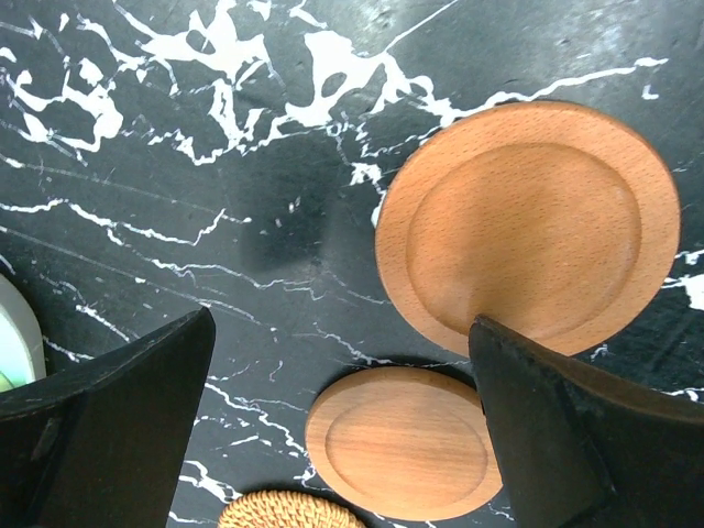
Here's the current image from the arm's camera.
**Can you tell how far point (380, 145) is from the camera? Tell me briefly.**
It's about 13.5 cm away.

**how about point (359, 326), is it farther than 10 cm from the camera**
yes

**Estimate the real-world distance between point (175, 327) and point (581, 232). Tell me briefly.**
Best guess: 12.3 cm.

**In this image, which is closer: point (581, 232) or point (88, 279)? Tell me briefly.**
It's point (581, 232).

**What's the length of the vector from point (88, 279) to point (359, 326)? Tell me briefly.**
11.8 cm

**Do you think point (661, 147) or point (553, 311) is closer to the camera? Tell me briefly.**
I'd say point (661, 147).

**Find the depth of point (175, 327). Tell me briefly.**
Somewhere near 12.4 cm.

